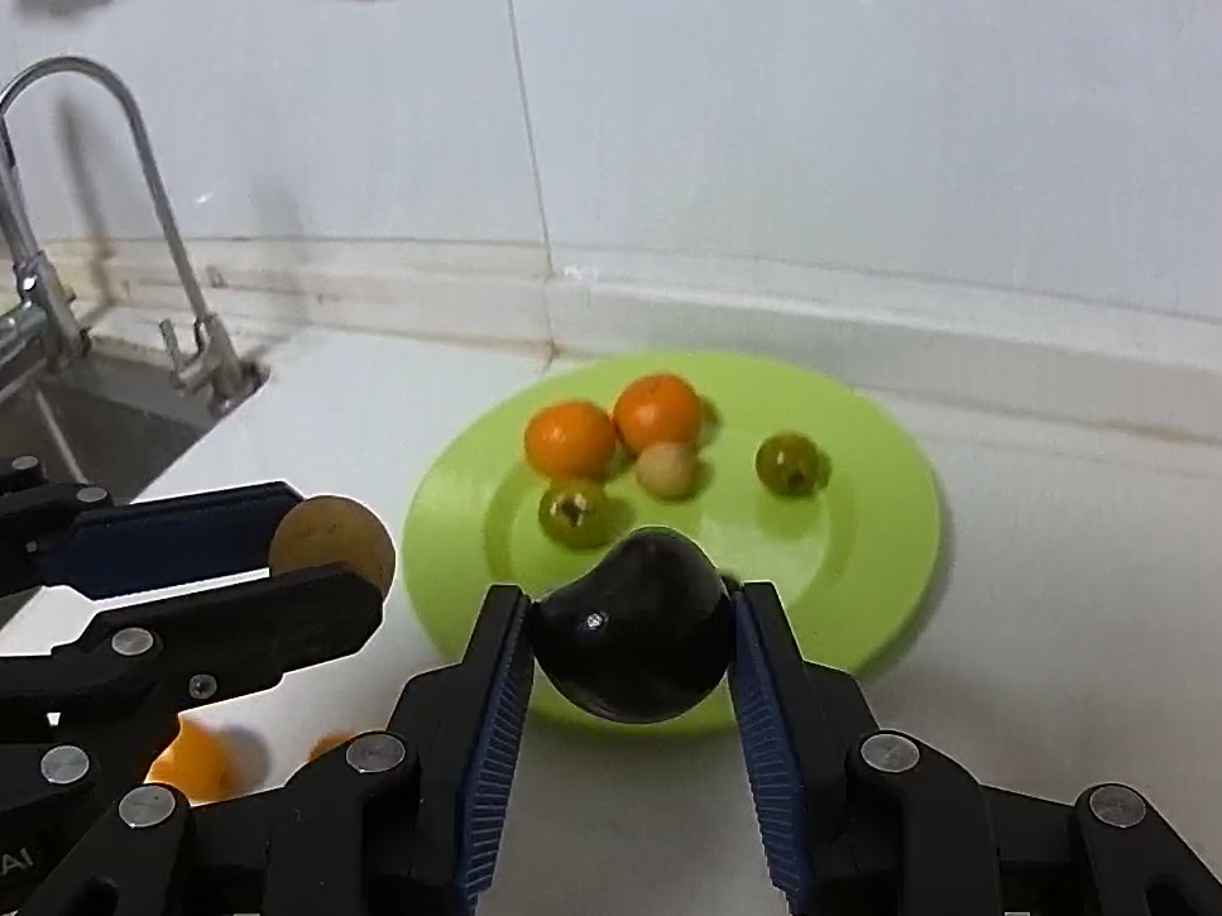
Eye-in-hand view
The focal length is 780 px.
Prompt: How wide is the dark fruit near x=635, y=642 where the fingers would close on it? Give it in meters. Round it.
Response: 0.03 m.

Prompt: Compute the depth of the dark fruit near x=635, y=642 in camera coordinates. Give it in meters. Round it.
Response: 0.11 m.

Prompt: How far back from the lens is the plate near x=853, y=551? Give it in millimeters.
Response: 289 mm.

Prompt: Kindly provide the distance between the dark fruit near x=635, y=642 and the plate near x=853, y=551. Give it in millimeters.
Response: 202 mm.

